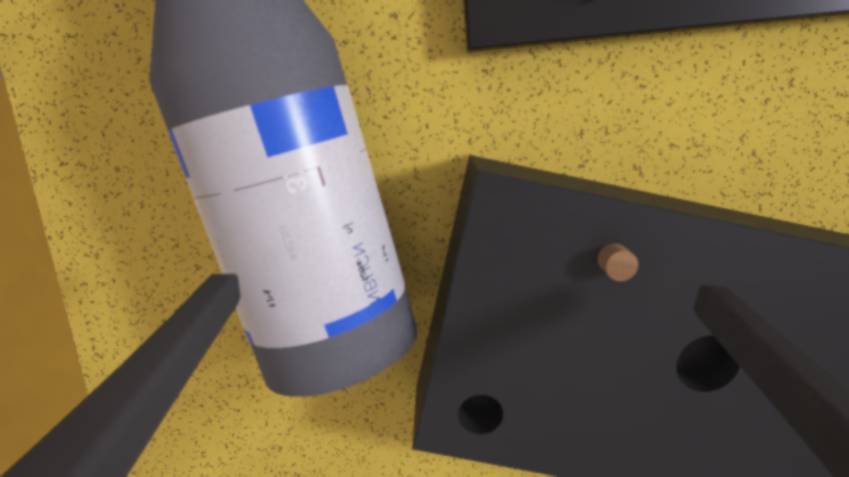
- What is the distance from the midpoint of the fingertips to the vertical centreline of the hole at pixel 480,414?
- 47 millimetres
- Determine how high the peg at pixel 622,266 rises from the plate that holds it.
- 7 millimetres
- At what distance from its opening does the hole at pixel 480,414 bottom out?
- 10 millimetres
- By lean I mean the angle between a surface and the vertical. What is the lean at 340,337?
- 70 degrees
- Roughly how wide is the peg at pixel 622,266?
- 8 millimetres
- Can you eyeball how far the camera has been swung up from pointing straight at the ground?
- 16 degrees
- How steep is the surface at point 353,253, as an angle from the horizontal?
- 43 degrees
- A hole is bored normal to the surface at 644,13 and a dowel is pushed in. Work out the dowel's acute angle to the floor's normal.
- 0 degrees
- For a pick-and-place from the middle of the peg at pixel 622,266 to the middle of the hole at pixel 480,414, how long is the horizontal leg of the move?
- 59 millimetres
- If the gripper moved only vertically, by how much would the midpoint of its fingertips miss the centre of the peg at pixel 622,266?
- 40 millimetres
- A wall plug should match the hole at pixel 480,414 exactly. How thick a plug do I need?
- 13 millimetres
